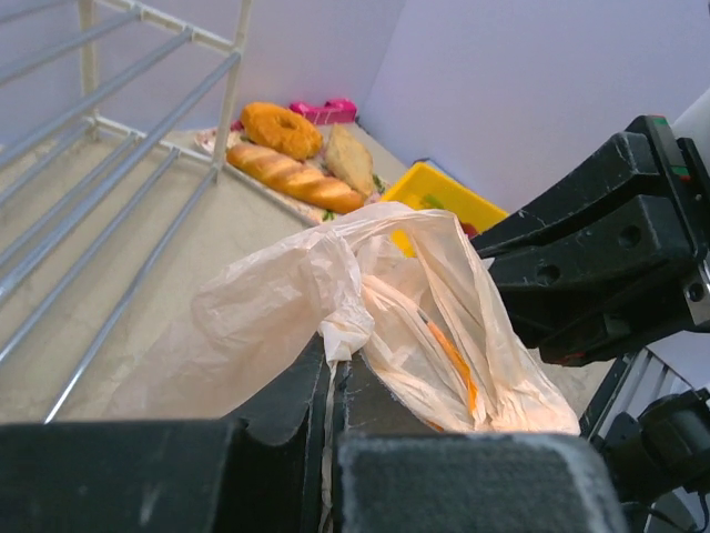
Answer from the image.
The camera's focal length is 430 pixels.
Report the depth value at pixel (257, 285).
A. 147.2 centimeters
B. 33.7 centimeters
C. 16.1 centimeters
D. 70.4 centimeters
C
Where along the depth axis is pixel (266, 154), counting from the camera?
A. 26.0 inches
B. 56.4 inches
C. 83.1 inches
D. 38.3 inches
A
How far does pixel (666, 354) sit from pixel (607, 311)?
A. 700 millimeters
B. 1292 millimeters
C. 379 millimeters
A
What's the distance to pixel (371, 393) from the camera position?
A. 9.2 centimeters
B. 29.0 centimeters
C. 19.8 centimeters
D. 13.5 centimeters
A
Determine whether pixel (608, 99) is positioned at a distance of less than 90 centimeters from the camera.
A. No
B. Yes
B
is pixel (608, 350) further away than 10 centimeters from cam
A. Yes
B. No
A
